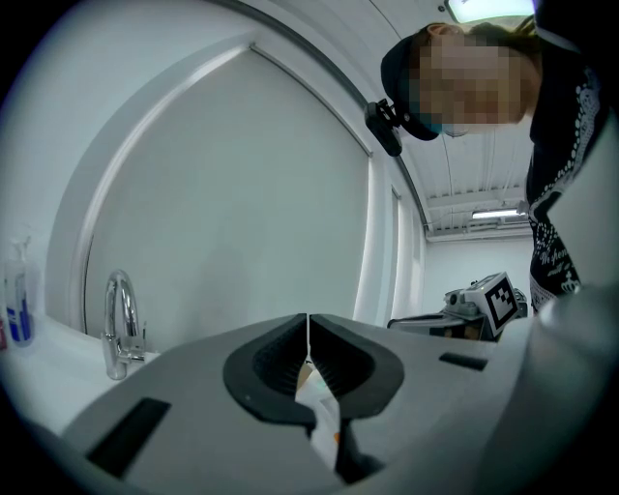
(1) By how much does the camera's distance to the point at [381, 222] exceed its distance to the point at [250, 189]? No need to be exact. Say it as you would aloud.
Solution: sixty-three centimetres
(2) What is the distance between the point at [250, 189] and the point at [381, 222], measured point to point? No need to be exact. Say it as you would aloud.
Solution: one hundred twelve centimetres
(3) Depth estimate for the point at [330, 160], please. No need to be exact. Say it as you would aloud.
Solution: one hundred centimetres
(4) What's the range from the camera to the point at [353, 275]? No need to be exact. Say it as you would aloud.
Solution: one hundred twelve centimetres
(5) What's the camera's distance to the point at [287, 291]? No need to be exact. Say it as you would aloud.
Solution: seventy-two centimetres
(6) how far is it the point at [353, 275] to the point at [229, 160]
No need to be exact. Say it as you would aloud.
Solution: one hundred ten centimetres
